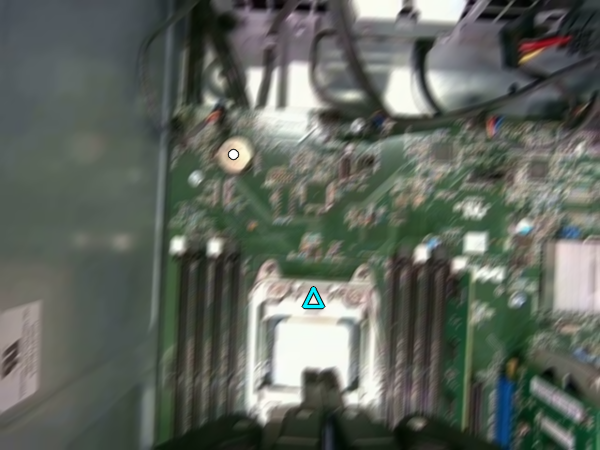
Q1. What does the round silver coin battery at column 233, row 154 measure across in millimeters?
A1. About 20 mm.

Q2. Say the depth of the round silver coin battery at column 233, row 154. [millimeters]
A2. About 217 mm.

